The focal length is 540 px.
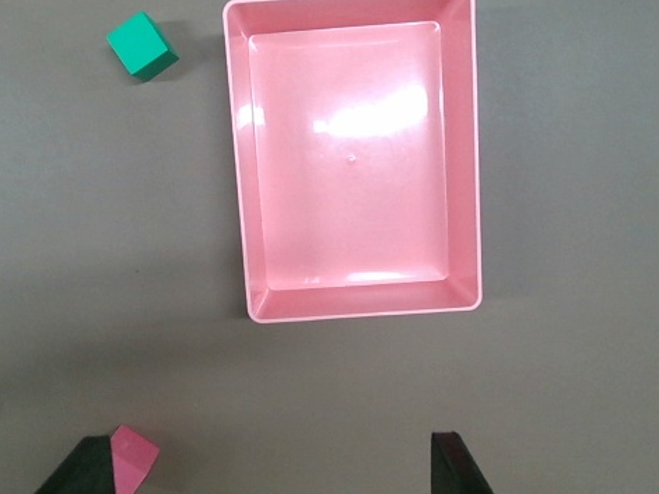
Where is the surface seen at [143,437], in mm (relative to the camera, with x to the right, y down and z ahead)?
(-238, 243, 680)

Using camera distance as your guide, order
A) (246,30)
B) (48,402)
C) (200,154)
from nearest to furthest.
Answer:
(246,30), (200,154), (48,402)

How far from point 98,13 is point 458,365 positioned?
0.589 m

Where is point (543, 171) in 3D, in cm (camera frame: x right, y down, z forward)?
(24.6, -8.7, 63.2)

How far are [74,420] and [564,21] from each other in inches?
29.72

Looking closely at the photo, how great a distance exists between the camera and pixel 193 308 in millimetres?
654

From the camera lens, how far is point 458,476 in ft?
0.410

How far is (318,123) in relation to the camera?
2.037 feet

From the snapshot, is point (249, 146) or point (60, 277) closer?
point (249, 146)

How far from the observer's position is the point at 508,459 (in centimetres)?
69.1

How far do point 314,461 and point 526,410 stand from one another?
0.897ft

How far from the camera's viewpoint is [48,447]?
0.681m

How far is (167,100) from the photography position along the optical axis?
24.13 inches

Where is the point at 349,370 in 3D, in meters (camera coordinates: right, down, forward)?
(0.023, 0.151, 0.669)

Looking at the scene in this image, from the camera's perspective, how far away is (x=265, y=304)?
60.3 centimetres

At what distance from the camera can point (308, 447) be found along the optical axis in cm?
68.5

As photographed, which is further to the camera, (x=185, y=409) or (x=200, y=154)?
(x=185, y=409)

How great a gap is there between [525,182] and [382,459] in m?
0.383

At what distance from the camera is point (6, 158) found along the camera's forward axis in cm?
62.0

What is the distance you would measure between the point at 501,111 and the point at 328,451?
462 millimetres

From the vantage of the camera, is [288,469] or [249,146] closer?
[249,146]

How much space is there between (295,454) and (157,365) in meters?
0.207

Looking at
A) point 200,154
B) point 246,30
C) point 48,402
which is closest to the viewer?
point 246,30
